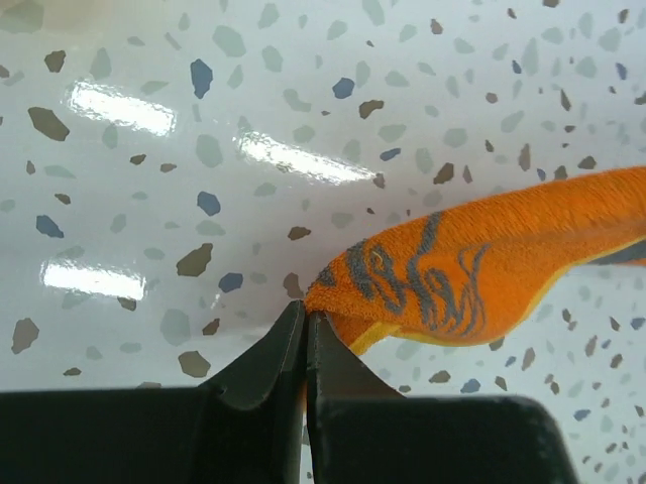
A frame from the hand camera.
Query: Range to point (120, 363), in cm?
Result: 23.7
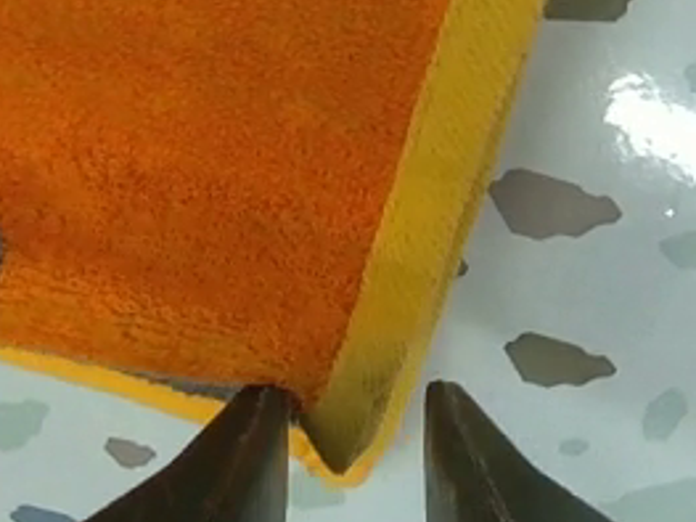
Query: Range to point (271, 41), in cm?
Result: 15.0
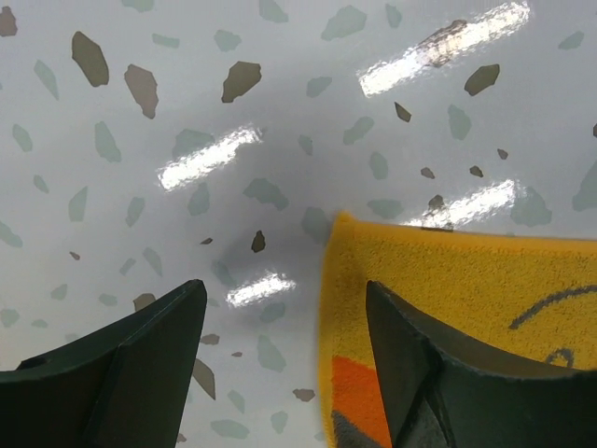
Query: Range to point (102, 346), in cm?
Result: 8.2
